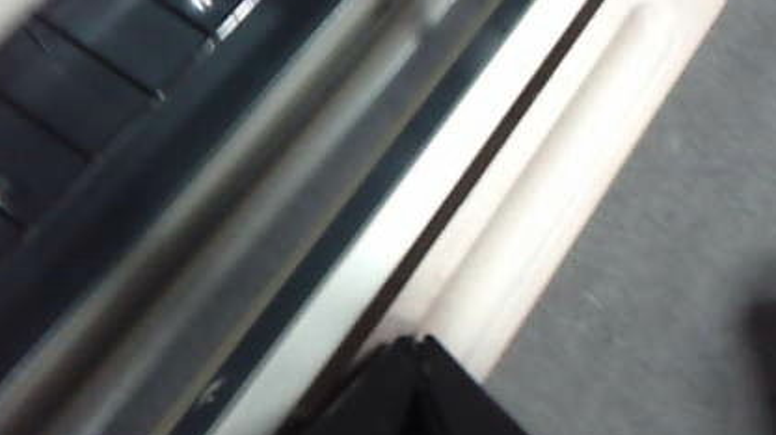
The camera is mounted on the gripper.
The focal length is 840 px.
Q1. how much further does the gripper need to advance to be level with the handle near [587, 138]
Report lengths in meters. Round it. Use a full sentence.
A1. The along-axis distance from the fingertips to the handle near [587, 138] works out to 0.05 meters.

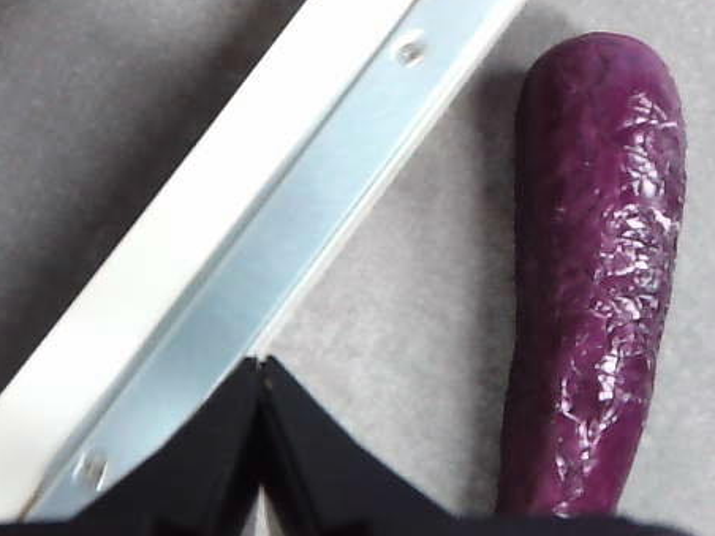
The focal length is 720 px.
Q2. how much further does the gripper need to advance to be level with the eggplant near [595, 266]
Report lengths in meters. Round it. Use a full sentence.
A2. The along-axis distance from the fingertips to the eggplant near [595, 266] works out to 0.07 meters.

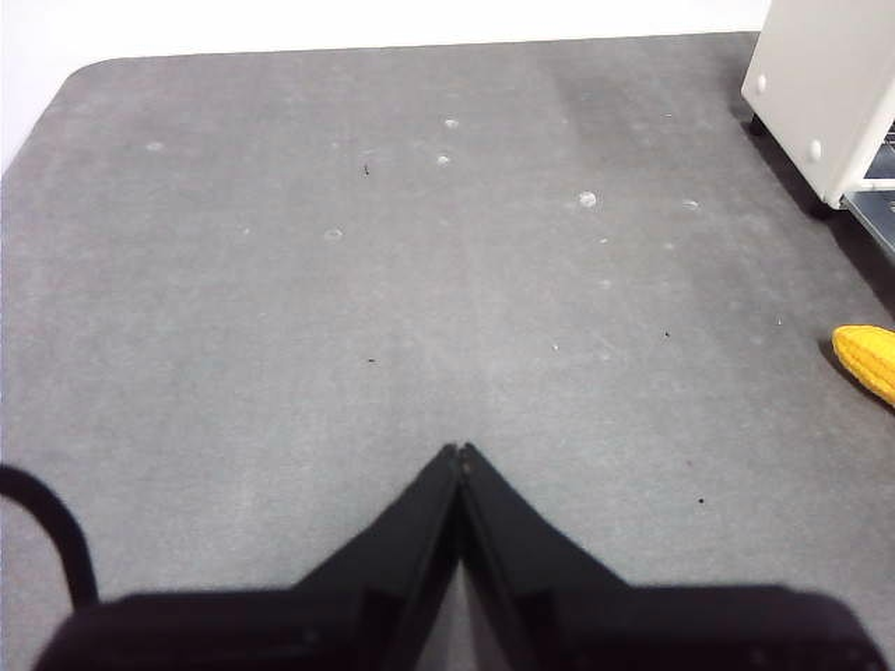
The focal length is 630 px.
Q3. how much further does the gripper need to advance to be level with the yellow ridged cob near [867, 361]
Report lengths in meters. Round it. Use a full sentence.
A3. The along-axis distance from the fingertips to the yellow ridged cob near [867, 361] works out to 0.28 meters.

